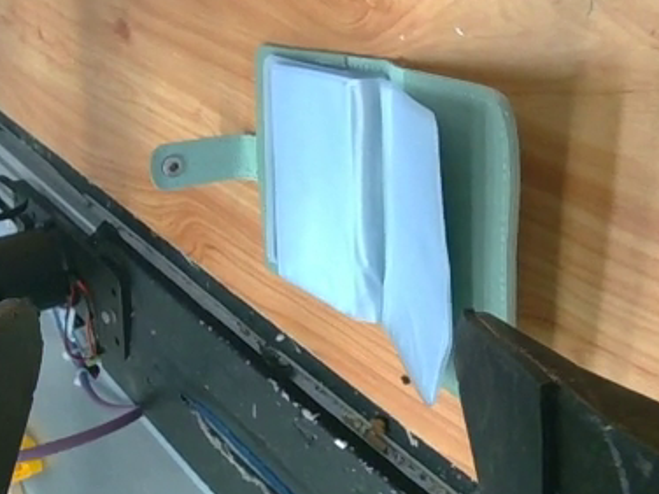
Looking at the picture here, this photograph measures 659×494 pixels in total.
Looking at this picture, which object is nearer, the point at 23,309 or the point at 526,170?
the point at 23,309

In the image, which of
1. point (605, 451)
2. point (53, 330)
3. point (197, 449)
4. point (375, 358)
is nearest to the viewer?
point (605, 451)

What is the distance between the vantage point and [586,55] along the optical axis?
20.9cm

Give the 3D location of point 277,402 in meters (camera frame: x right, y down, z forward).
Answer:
(-0.027, 0.079, 0.387)

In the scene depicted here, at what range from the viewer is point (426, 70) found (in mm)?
253

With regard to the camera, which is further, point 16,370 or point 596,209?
point 596,209

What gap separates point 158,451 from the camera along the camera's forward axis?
528mm

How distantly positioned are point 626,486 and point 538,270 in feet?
0.550

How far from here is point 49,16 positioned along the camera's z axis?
487 mm

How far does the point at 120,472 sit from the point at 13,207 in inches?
9.36

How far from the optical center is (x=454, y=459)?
295mm

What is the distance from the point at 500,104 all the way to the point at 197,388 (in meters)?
0.313

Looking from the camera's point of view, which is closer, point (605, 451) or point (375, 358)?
point (605, 451)

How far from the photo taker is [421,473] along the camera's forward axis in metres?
0.324

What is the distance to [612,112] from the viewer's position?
0.208m

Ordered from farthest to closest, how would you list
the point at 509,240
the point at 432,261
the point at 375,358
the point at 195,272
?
the point at 195,272 > the point at 375,358 > the point at 432,261 > the point at 509,240

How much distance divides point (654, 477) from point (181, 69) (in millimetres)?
338

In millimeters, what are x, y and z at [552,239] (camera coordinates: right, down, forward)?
(67, -3, 233)

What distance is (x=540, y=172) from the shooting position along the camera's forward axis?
9.09 inches

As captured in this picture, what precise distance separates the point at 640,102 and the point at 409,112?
0.064m

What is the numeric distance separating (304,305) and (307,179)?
7.3 centimetres

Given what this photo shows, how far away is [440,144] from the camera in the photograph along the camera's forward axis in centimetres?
22.0

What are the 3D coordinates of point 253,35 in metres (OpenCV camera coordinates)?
(-0.033, -0.091, 0.321)
